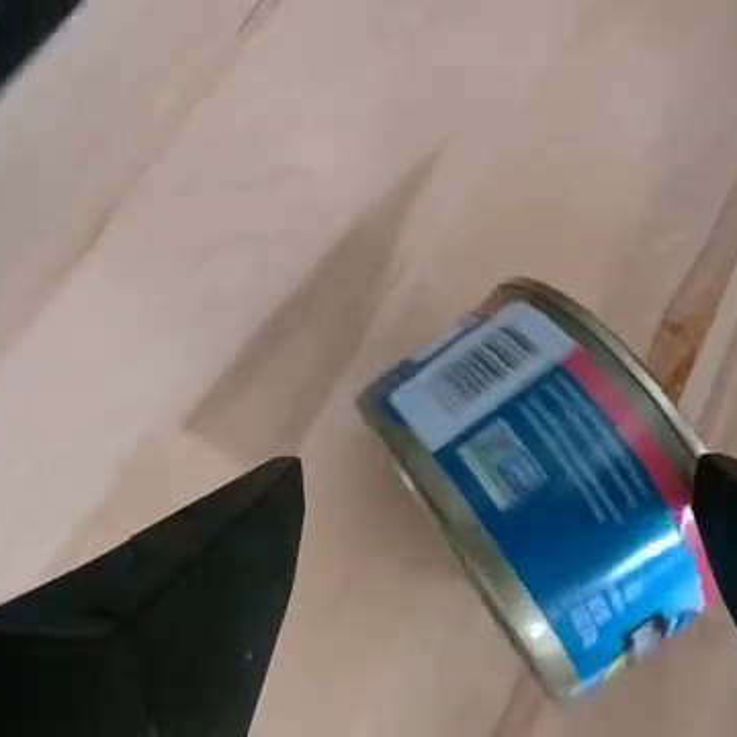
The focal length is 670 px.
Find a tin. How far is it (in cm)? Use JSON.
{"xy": [545, 492], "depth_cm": 11.0}
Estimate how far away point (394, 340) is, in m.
0.198
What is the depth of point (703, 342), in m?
0.213
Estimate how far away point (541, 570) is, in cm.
10.8
